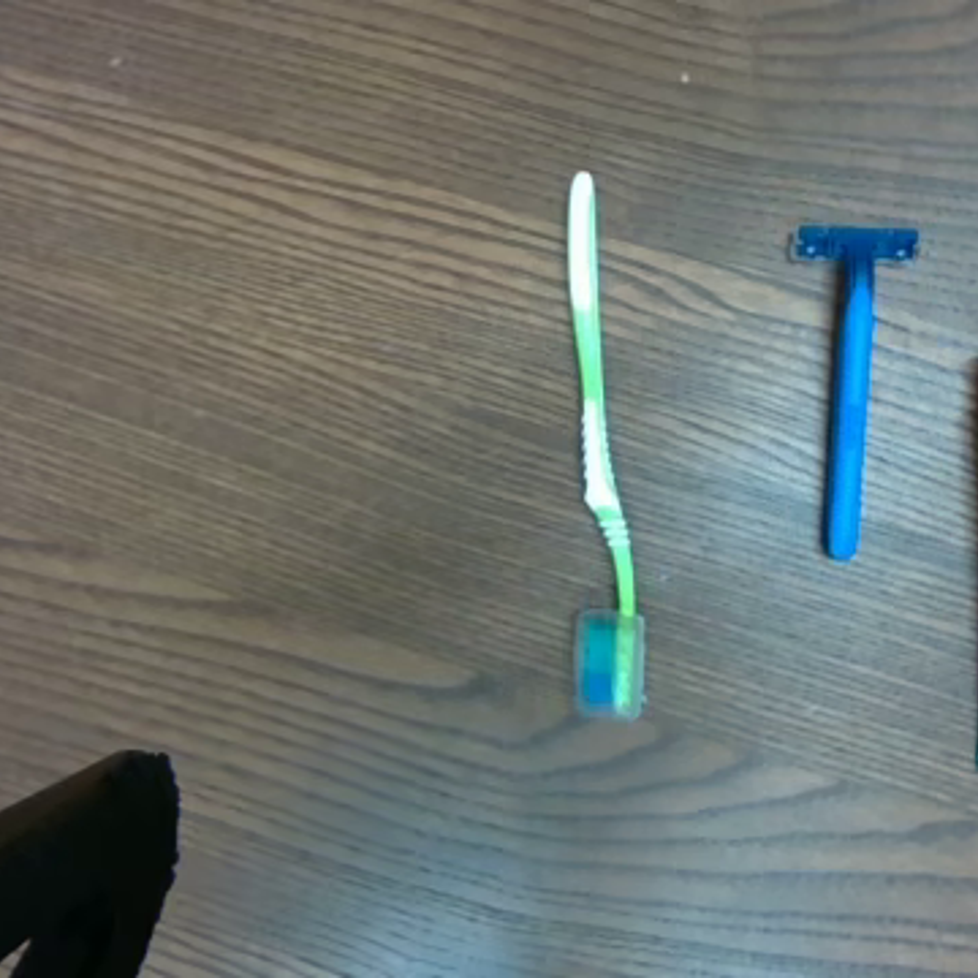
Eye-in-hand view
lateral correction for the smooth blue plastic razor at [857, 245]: right
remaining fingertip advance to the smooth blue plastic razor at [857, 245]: 23.5 centimetres
